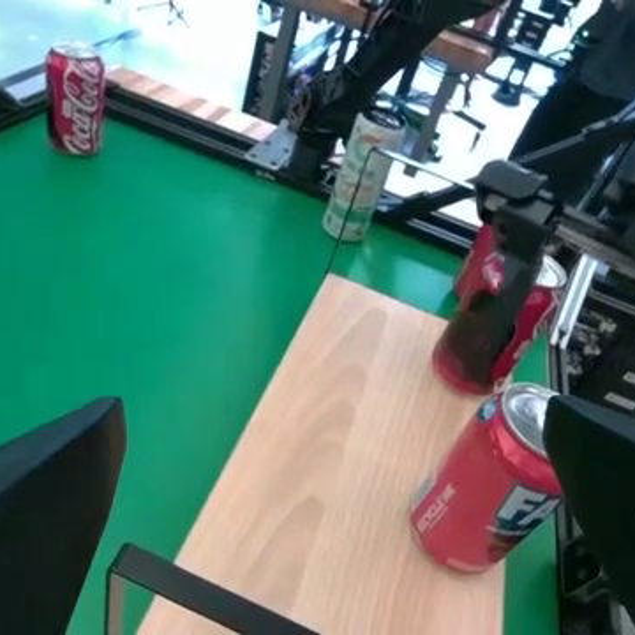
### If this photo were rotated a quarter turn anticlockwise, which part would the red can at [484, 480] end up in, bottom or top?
Top

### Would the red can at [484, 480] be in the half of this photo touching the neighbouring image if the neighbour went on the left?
No

